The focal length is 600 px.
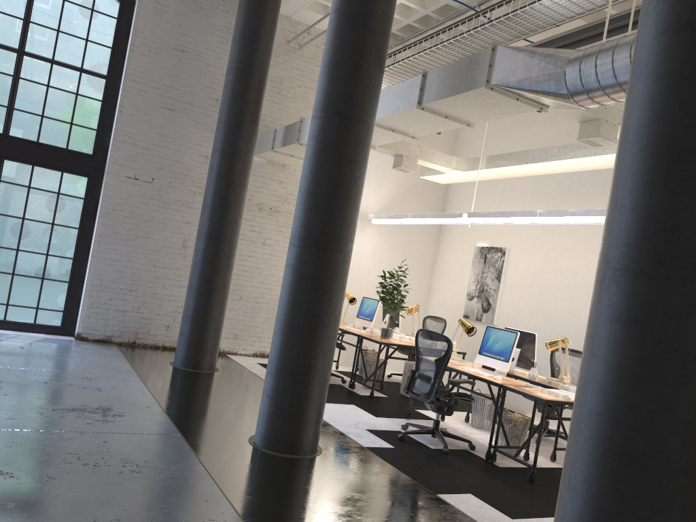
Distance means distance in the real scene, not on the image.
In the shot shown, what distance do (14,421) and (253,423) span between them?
1.94 m

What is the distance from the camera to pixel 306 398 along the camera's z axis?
15.5 ft

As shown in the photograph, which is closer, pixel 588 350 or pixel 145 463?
pixel 588 350

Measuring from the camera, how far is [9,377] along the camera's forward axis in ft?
18.2

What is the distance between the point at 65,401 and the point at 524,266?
6319 millimetres

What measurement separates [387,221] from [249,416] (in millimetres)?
4492

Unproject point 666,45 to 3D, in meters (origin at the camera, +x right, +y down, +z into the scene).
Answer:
(1.13, -0.80, 2.15)

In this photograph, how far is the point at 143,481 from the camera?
3.68 metres

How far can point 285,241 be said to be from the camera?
939 centimetres

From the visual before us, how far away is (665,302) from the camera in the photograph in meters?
2.04

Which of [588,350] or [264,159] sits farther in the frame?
[264,159]

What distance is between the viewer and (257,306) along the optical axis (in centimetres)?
926

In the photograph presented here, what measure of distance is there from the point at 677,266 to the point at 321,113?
10.9 feet

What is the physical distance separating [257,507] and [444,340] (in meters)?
2.65

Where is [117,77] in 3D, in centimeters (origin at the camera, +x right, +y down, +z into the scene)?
(-319, -267, 834)

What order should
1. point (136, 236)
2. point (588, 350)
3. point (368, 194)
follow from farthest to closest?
point (368, 194)
point (136, 236)
point (588, 350)

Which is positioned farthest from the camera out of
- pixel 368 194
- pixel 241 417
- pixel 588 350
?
pixel 368 194

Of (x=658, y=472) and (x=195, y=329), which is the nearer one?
(x=658, y=472)

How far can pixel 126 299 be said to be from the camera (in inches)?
329

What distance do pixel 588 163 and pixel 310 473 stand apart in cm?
437

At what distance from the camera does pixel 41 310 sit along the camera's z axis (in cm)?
816

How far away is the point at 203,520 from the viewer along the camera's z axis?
3290 millimetres

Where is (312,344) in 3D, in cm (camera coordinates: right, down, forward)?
(-28, 58, 473)
